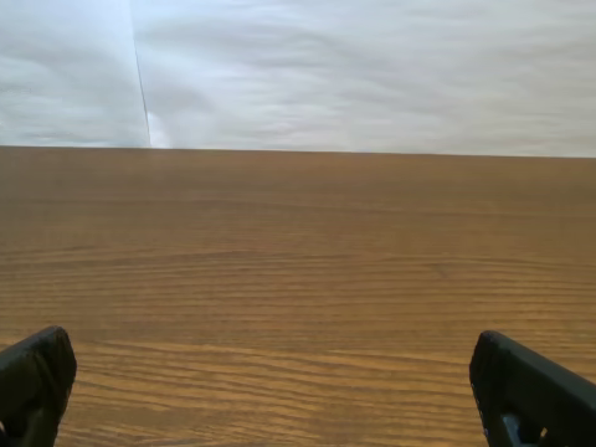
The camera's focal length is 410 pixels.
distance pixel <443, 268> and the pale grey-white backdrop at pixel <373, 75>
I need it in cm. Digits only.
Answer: 30.9
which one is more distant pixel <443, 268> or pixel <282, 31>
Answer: pixel <282, 31>
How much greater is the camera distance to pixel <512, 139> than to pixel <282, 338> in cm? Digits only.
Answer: 31.2
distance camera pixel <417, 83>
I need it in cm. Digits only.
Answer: 58.9
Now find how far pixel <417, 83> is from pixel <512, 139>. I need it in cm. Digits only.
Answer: 17.6
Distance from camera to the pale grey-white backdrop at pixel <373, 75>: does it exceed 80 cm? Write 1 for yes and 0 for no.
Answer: 0
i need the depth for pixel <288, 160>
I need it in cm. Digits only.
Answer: 61.3
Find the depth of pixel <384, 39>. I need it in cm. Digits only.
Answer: 55.5
